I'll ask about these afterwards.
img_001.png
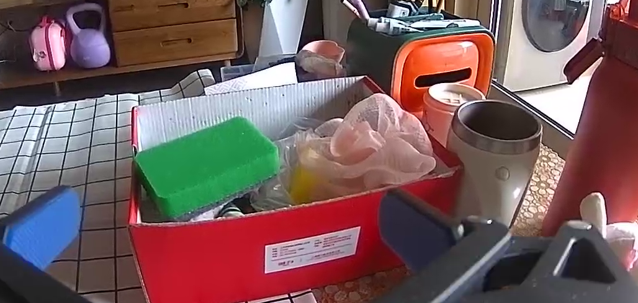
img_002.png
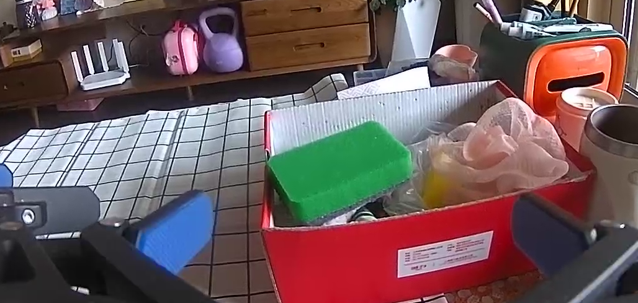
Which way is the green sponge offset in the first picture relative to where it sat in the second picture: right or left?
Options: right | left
left
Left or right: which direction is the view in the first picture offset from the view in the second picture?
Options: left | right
right
